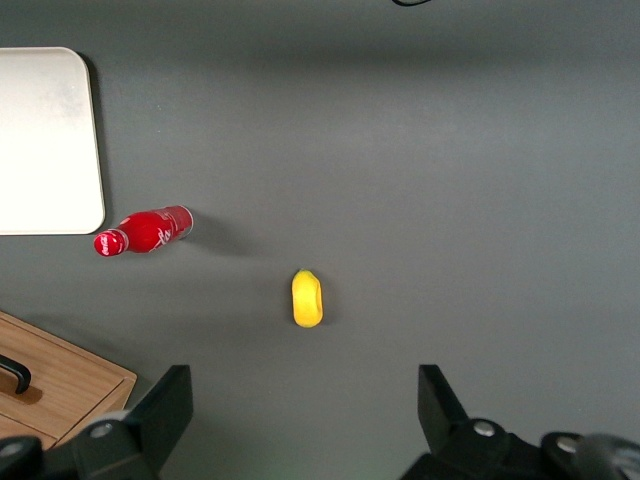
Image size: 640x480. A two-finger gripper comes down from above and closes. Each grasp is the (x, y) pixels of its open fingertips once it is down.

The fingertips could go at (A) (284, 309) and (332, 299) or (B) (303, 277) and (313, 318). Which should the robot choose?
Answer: A

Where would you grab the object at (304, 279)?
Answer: [[288, 298], [328, 296]]

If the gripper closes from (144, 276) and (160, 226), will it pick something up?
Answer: No

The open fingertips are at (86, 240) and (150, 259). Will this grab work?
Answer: Yes

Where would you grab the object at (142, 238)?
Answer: [[121, 217], [137, 257]]

